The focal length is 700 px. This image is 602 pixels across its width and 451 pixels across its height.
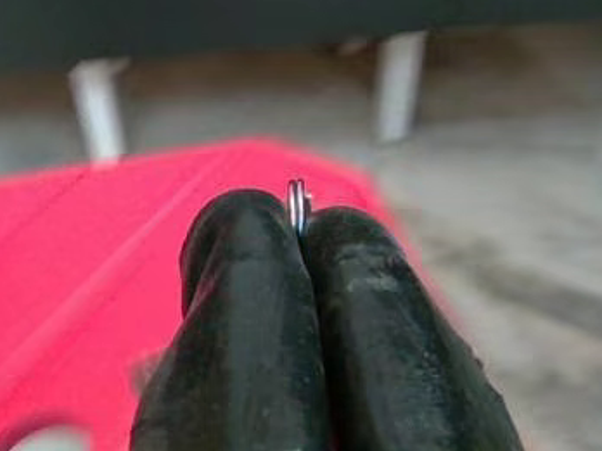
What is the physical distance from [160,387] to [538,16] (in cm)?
86.2

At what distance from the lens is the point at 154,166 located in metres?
0.27

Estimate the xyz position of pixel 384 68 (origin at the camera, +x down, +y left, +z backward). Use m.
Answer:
(-0.208, -0.108, -0.923)

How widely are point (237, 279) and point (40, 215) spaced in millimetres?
204

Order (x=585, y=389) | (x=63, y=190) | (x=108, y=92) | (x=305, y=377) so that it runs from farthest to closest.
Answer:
(x=108, y=92) > (x=585, y=389) > (x=63, y=190) > (x=305, y=377)

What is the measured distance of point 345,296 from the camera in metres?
0.07

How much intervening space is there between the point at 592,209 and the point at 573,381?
26.9 centimetres

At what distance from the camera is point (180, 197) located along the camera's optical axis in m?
0.26

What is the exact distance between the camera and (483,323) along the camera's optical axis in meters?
0.78

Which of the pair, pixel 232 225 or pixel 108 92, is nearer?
pixel 232 225

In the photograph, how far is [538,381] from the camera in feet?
2.41

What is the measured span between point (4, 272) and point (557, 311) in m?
0.69

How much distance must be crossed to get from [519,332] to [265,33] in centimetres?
43.9

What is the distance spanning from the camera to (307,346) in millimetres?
60

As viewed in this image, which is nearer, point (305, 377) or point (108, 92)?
point (305, 377)

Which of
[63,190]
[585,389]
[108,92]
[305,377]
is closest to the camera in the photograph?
[305,377]

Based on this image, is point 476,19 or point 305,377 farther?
point 476,19

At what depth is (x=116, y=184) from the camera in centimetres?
26.0

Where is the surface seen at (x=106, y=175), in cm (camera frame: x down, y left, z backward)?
(-2.0, 7.6, -26.4)

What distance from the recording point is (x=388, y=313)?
0.214 ft

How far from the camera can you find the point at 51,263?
23.1 centimetres

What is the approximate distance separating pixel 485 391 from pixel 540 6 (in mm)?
849

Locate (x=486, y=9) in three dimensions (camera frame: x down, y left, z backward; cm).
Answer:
(-25.0, -21.2, -81.6)
